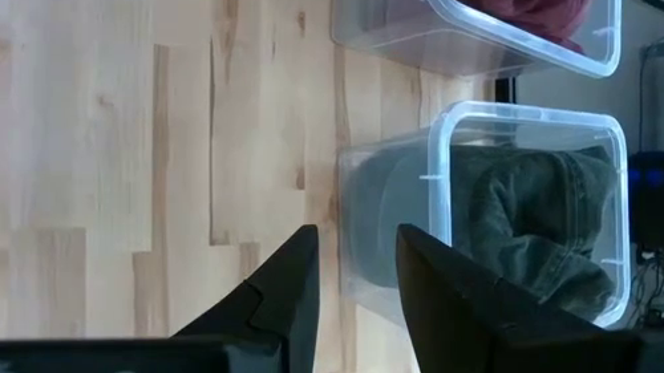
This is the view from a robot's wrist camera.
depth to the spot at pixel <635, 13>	267.7 cm.
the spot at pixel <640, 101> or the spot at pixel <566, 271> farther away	The spot at pixel <640, 101>.
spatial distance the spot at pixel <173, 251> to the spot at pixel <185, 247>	0.9 cm.
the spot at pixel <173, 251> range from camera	33.2 cm.
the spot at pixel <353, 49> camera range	42.3 cm.
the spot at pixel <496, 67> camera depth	43.0 cm.
